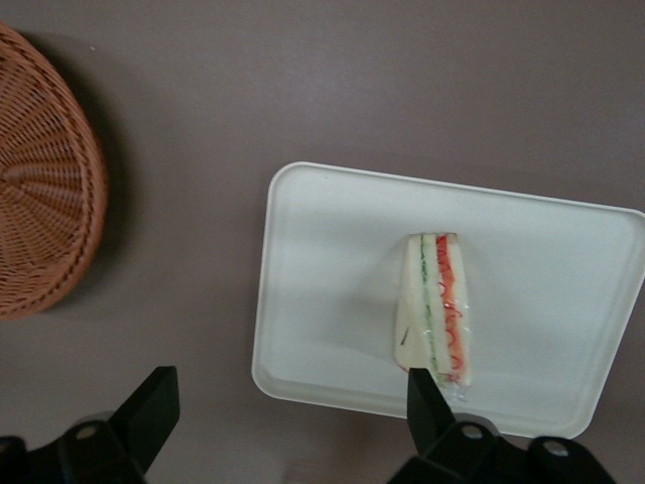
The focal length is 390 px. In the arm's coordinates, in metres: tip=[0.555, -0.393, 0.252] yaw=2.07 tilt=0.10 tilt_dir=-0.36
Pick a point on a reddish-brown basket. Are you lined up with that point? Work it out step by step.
Reddish-brown basket: pixel (40, 232)
Going straight down, the gripper lands at: (329, 243)
Offset right in the picture ~ -0.301 m
Offset up in the picture ~ 0.014 m
Picture right, in the arm's axes = (cos(yaw), sin(yaw)) = (cos(2.07), sin(2.07)) = (-0.479, 0.878)
Picture up, in the arm's axes = (-sin(yaw), cos(yaw)) = (-0.878, -0.479)
Move = offset right * picture right + offset up * picture up = -0.301 * (-0.479, 0.878) + 0.014 * (-0.878, -0.479) = (0.132, -0.271) m
New position = tip + move = (0.555, -0.393) + (0.132, -0.271) = (0.687, -0.664) m
Length of the move = sqrt(0.132**2 + (-0.271)**2) = 0.301 m
Lined up (within 0.02 m)? 0.301 >= 0.02, so no
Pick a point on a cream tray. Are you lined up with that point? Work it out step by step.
Cream tray: pixel (333, 262)
Going straight down, the gripper lands at: (329, 243)
Offset right in the picture ~ 0.004 m
Offset up in the picture ~ -0.020 m
Picture right, in the arm's axes = (cos(yaw), sin(yaw)) = (cos(2.07), sin(2.07)) = (-0.479, 0.878)
Picture up, in the arm's axes = (-sin(yaw), cos(yaw)) = (-0.878, -0.479)
Move = offset right * picture right + offset up * picture up = 0.004 * (-0.479, 0.878) + (-0.020) * (-0.878, -0.479) = (0.016, 0.013) m
New position = tip + move = (0.555, -0.393) + (0.016, 0.013) = (0.571, -0.380) m
Length of the move = sqrt(0.016**2 + 0.013**2) = 0.021 m
Lined up (within 0.02 m)? 0.021 >= 0.02, so no
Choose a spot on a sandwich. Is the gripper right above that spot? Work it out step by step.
Sandwich: pixel (438, 308)
Going straight down, the gripper lands at: (329, 243)
Offset right in the picture ~ 0.101 m
Offset up in the picture ~ -0.045 m
Picture right, in the arm's axes = (cos(yaw), sin(yaw)) = (cos(2.07), sin(2.07)) = (-0.479, 0.878)
Picture up, in the arm's axes = (-sin(yaw), cos(yaw)) = (-0.878, -0.479)
Move = offset right * picture right + offset up * picture up = 0.101 * (-0.479, 0.878) + (-0.045) * (-0.878, -0.479) = (-0.009, 0.110) m
New position = tip + move = (0.555, -0.393) + (-0.009, 0.110) = (0.546, -0.283) m
Length of the move = sqrt((-0.009)**2 + 0.110**2) = 0.110 m
Lined up (within 0.02 m)? 0.110 >= 0.02, so no
